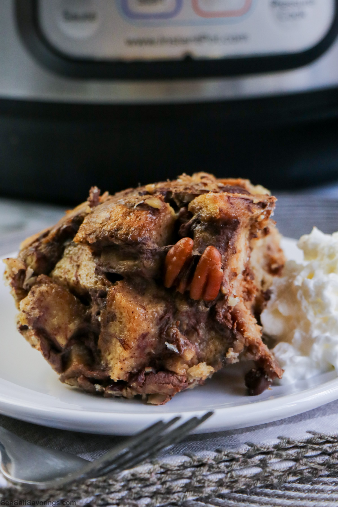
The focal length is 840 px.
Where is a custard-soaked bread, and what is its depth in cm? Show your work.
Pixel: (152, 286)
Endpoints: (19, 323), (280, 252)
Span in the image = sqrt((280 - 19)^2 + (323 - 252)^2) = 270 px
Real span: about 9.6 cm
Distance = focal length * real span / span in the image = 840 * 9.6 / 270 = 29.9 cm
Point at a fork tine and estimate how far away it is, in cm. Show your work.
Pixel: (155, 445)
Endpoints: (100, 474), (212, 413)
Span in the image = sqrt((212 - 100)^2 + (474 - 413)^2) = 128 px
Real span: about 3.9 cm
Distance = focal length * real span / span in the image = 840 * 3.9 / 128 = 25.6 cm
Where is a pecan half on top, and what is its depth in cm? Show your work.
Pixel: (201, 273)
Endpoints: (169, 251), (219, 288)
Span in the image = sqrt((219 - 169)^2 + (288 - 251)^2) = 62 px
Real span: about 2.2 cm
Distance = focal length * real span / span in the image = 840 * 2.2 / 62 = 29.8 cm
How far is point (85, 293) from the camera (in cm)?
30.4
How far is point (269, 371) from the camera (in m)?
0.293
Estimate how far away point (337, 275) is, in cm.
31.9
